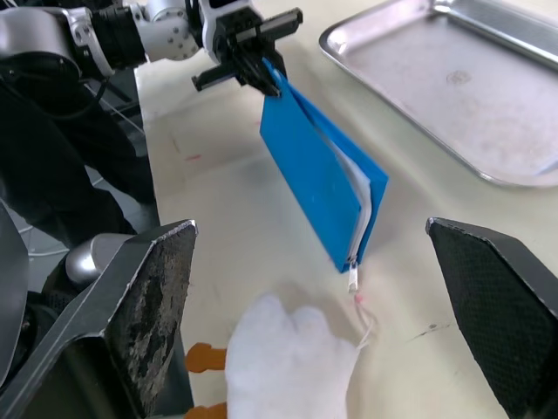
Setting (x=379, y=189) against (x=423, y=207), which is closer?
(x=379, y=189)

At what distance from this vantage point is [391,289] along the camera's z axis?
231 mm

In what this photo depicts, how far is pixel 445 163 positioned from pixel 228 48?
0.215 metres

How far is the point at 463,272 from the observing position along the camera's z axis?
3.28 inches

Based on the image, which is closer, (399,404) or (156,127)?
(399,404)

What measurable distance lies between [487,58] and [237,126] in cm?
28.3

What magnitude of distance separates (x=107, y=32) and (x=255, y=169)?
204mm

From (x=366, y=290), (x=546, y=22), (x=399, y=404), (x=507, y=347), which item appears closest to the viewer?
(x=507, y=347)

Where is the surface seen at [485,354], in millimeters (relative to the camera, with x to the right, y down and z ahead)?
(47, 33, 75)

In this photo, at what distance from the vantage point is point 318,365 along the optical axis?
8.26 inches

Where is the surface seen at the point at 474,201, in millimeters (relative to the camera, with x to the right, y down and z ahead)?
(150, -4, 257)

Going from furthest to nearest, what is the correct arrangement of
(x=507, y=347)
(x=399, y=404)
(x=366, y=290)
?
(x=366, y=290), (x=399, y=404), (x=507, y=347)

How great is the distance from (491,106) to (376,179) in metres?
0.209

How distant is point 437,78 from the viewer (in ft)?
1.173

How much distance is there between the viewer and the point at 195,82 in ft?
1.061

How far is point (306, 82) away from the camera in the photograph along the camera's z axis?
1.264 feet

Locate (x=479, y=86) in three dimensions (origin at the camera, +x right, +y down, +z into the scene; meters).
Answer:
(0.204, -0.120, 0.340)

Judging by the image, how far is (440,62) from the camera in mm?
375

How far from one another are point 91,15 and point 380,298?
0.371m

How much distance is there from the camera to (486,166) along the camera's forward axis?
10.69 inches

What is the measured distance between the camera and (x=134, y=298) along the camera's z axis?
63mm

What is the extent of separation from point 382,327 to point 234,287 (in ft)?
0.345

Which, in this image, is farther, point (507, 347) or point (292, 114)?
point (292, 114)
